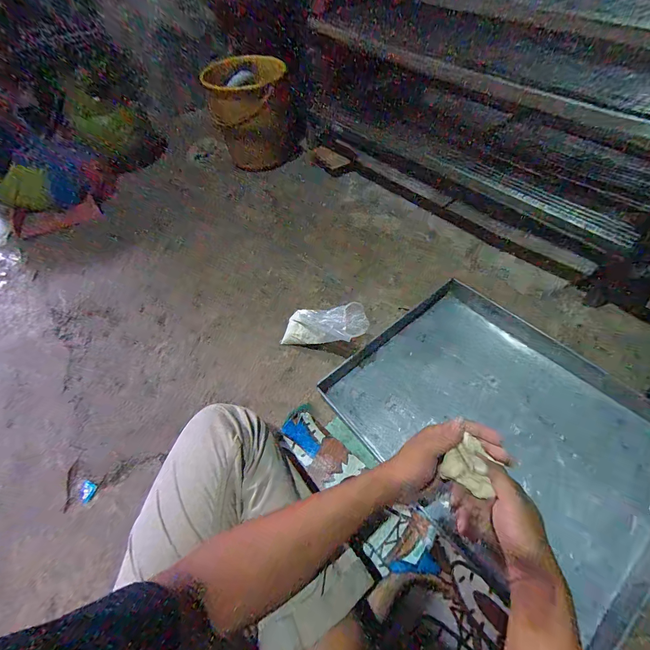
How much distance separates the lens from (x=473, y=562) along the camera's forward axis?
460 millimetres

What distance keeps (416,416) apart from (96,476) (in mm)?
607

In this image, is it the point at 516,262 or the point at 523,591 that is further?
the point at 516,262

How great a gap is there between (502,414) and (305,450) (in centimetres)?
37.0

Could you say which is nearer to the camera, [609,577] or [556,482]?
[609,577]

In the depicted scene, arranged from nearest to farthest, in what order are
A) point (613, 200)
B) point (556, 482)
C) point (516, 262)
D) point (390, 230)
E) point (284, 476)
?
point (284, 476) → point (556, 482) → point (613, 200) → point (516, 262) → point (390, 230)

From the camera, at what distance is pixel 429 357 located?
676mm

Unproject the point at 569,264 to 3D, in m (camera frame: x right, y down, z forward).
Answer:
(0.561, -0.139, 0.719)

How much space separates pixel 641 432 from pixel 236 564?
664 mm

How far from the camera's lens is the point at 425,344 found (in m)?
0.693

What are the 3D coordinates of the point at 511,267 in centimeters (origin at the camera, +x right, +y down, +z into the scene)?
(46.4, -14.2, 78.0)

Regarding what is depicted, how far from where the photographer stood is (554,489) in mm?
511

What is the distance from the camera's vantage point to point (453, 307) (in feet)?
2.383

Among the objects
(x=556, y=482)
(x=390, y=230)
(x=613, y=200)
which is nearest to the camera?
(x=556, y=482)

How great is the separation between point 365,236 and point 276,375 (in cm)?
45.6

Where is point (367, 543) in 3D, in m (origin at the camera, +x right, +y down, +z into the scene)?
(0.067, 0.339, 0.486)

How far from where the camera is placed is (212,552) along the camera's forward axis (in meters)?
0.333

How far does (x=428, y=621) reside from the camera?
42.3 cm

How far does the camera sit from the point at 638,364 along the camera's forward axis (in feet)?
2.019

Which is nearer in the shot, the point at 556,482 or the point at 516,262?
the point at 556,482

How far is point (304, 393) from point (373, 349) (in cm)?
17.8

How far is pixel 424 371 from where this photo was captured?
0.655 m

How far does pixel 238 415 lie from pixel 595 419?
617 mm
